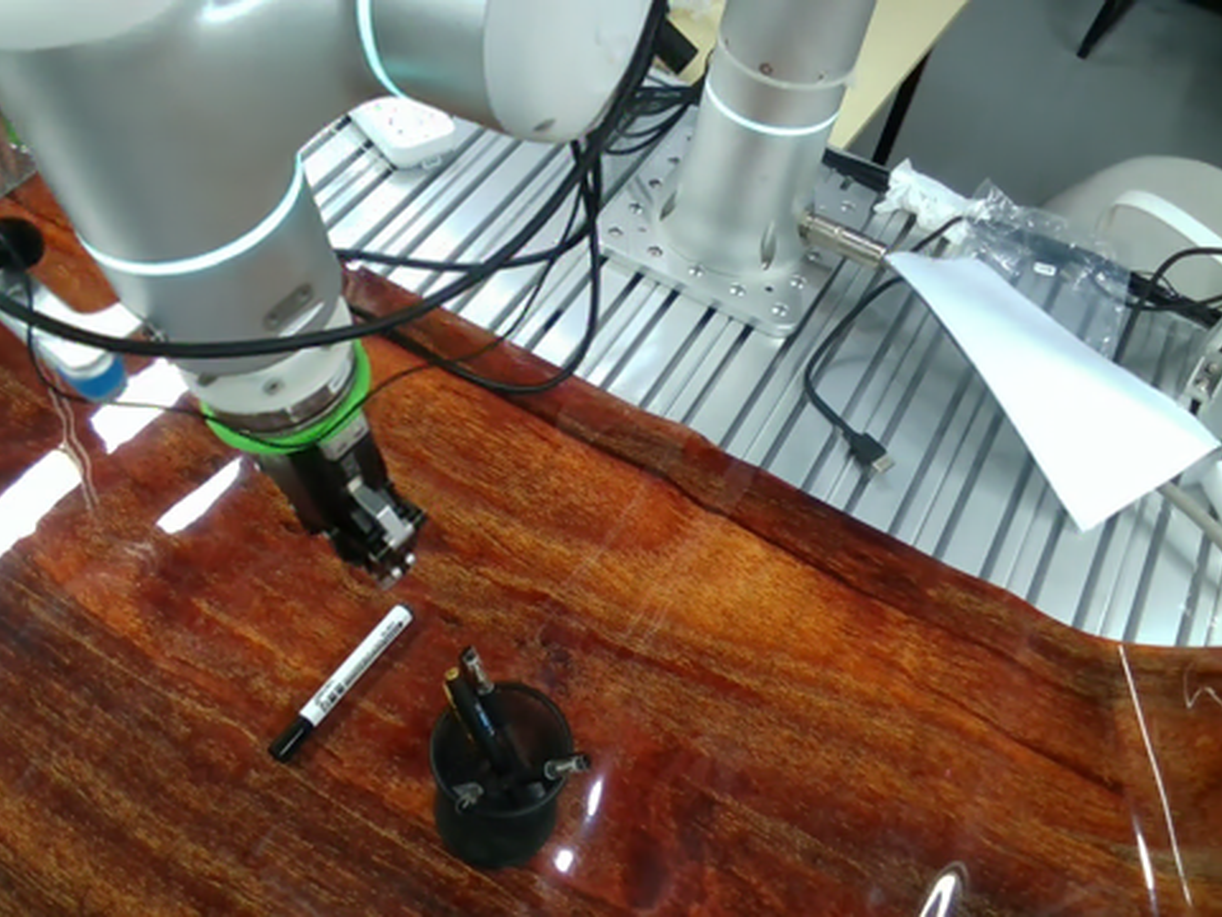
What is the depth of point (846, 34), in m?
0.948
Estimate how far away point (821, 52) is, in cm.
95.4
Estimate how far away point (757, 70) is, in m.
0.977
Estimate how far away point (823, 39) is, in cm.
94.4
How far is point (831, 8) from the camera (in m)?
0.923
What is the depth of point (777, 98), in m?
0.988
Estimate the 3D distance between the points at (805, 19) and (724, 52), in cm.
8.8
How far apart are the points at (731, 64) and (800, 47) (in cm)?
6.7
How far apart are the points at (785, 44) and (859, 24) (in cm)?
6.3
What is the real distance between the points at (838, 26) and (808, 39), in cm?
2.6
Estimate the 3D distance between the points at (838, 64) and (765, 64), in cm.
6.3
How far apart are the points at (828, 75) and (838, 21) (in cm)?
5.1
